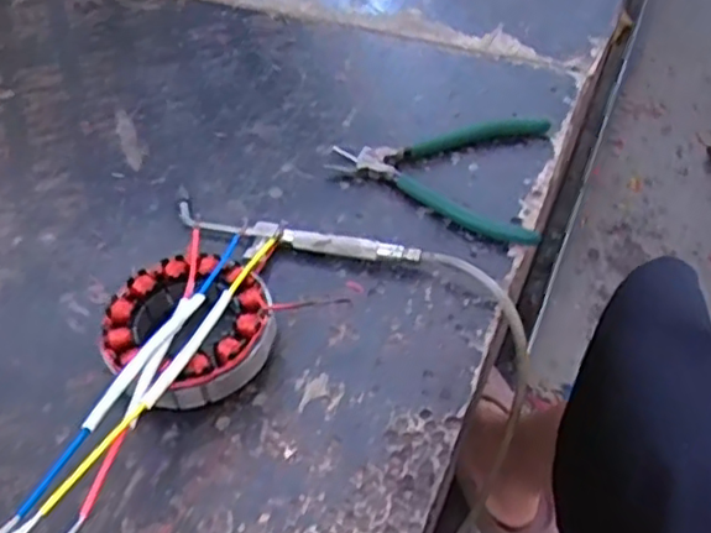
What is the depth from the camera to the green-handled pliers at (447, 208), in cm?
53.8
